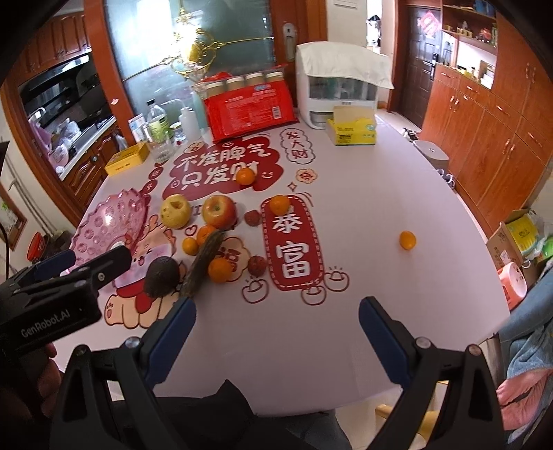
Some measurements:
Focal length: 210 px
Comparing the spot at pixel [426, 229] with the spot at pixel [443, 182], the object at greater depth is the spot at pixel [443, 182].
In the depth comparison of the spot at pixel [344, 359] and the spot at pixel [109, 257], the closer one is the spot at pixel [109, 257].
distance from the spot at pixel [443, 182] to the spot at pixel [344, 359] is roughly 54 centimetres
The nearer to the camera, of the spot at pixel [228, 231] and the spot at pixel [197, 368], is the spot at pixel [197, 368].
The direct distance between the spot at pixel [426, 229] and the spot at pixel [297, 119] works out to 56 centimetres.
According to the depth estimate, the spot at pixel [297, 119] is 66 centimetres from the camera.
